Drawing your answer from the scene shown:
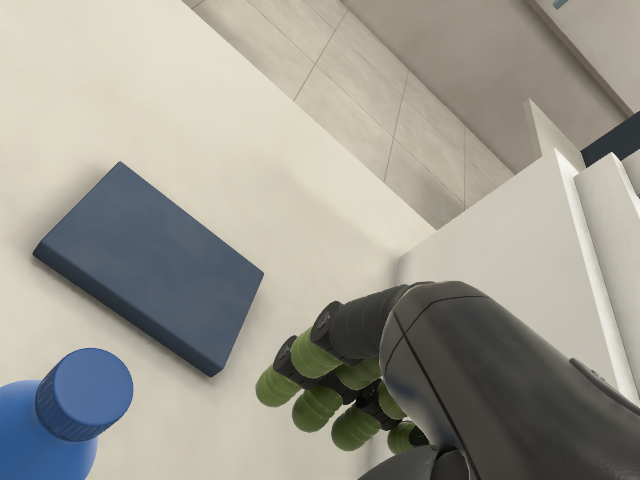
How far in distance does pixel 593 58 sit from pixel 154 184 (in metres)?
3.939

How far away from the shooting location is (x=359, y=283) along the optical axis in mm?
892

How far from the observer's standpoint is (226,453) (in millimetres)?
574

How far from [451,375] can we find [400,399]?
20 mm

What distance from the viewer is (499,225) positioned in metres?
0.817

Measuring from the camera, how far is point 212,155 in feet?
2.696

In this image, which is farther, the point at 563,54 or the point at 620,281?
the point at 563,54

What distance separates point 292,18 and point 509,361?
11.032 feet

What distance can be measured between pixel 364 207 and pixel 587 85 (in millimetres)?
3533

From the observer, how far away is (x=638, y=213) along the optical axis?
0.656m

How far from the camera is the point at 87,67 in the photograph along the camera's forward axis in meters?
0.748

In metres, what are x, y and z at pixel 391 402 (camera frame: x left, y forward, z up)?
(-0.025, 0.201, -0.057)

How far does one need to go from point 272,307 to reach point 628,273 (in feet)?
1.355

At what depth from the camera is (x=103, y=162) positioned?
0.676 meters

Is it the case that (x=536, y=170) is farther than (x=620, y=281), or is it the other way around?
(x=536, y=170)

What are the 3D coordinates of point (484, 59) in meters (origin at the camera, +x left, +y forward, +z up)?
(-1.144, 3.959, 1.255)

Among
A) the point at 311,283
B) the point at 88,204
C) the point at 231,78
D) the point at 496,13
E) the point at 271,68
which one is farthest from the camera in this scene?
the point at 496,13

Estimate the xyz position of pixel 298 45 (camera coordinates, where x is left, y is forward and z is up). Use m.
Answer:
(0.116, 3.065, 1.047)

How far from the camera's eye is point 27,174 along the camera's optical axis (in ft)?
1.959

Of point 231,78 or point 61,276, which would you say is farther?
point 231,78

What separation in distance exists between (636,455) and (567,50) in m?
4.279

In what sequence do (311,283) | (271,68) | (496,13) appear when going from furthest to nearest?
(496,13)
(271,68)
(311,283)

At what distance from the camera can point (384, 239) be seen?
1.019m
